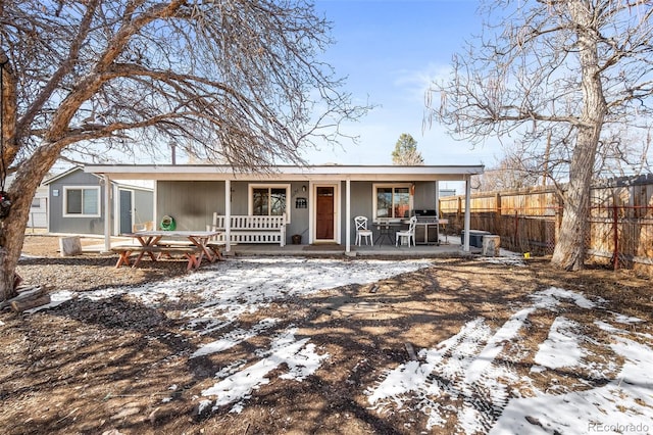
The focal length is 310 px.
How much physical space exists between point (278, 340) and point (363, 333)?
2.91 ft

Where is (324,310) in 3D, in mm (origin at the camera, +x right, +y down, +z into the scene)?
(-20, 1198, 3990)

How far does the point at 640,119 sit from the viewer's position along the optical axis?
5570 millimetres

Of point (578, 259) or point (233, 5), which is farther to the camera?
point (578, 259)

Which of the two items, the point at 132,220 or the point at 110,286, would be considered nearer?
the point at 110,286

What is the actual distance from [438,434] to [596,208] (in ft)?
23.7

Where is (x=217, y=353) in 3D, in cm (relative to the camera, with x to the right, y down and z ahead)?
(-98, 122, 279)

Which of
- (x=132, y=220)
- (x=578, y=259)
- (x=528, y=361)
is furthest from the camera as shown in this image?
(x=132, y=220)

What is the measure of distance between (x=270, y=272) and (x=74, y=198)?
12199 mm

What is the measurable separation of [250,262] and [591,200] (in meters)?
7.82

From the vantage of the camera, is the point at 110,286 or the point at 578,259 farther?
the point at 578,259

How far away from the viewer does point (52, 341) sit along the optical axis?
3.03 metres

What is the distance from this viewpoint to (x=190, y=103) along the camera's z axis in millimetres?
4336

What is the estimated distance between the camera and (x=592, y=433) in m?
1.83

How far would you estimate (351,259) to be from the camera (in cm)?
786

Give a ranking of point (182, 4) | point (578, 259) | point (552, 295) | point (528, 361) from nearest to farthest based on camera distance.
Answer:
point (528, 361) → point (182, 4) → point (552, 295) → point (578, 259)

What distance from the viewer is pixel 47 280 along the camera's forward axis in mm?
5371

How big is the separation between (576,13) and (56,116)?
24.0ft

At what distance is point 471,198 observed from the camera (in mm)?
12875

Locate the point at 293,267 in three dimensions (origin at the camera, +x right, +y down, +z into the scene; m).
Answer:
(-0.74, 1.10, 6.93)

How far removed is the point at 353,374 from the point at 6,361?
2933 mm

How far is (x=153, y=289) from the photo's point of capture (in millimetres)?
5012

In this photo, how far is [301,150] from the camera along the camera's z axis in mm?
4438
